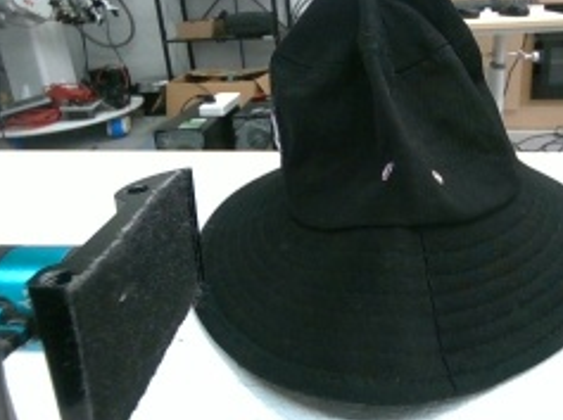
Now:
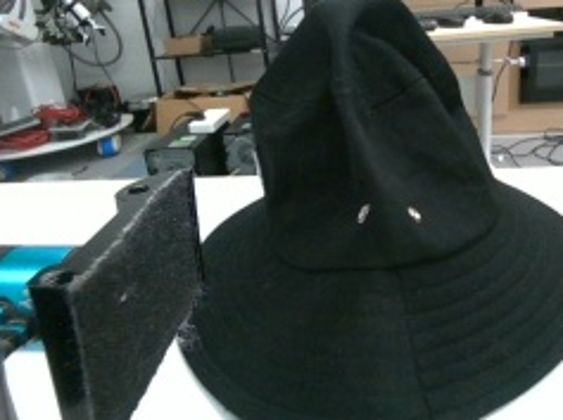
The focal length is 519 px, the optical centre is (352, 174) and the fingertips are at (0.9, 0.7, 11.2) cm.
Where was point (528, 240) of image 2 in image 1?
[548, 214]
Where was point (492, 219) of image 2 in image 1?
[513, 190]
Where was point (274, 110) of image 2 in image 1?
[295, 72]
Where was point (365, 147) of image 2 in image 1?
[390, 104]
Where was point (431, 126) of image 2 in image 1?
[455, 94]
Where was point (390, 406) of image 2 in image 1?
[410, 365]
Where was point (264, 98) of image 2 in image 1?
[285, 60]
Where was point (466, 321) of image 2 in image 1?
[487, 287]
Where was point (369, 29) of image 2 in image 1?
out of view
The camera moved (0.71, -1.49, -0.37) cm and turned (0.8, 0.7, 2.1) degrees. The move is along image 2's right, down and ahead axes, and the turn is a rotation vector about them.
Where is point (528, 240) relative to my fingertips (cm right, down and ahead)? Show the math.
In image 1: (548, 214)
Lens distortion: small
Without the rotation = (548, 214) rotated by (-0.8, -0.7, -2.1) degrees = (542, 214)
Disparity in y = 214 − 240 = -26 px
Pixels from centre = 214 − 174 = 40 px
Depth = (focal length × move down − pixels from centre × move ahead) / disparity = (519 × (-1.49) − 40 × (-0.37)) / (-26) = (-773.31 − (-14.8)) / (-26) = -758.51 / (-26) = 29.2 cm
Right of the camera = (x − centre x) × depth / focal length = (528 − 352) × 29.2 / 519 = 9.9 cm
Down from the camera = (y − centre y) × depth / focal length = (240 − 174) × 29.2 / 519 = 3.7 cm
From the fingertips = (right, down, depth) − fingertips = (9.9, 3.7, 29.2) − (0.9, 0.7, 11.2) = (9.0, 3.0, 18.0) cm
Would the fingertips close on that exact spot? no
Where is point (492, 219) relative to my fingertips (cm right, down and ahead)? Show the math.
In image 1: (513, 190)
Lens distortion: small
Without the rotation = (513, 190) rotated by (-0.8, -0.7, -2.1) degrees = (507, 191)
Disparity in y = 191 − 219 = -28 px
Pixels from centre = 191 − 174 = 17 px
Depth = (focal length × move down − pixels from centre × move ahead) / disparity = (519 × (-1.49) − 17 × (-0.37)) / (-28) = (-773.31 − (-6.29)) / (-28) = -767.02 / (-28) = 27.4 cm
Right of the camera = (x − centre x) × depth / focal length = (492 − 352) × 27.4 / 519 = 7.4 cm
Down from the camera = (y − centre y) × depth / focal length = (219 − 174) × 27.4 / 519 = 2.4 cm
From the fingertips = (right, down, depth) − fingertips = (7.4, 2.4, 27.4) − (0.9, 0.7, 11.2) = (6.5, 1.7, 16.2) cm
Would the fingertips close on that exact spot? no
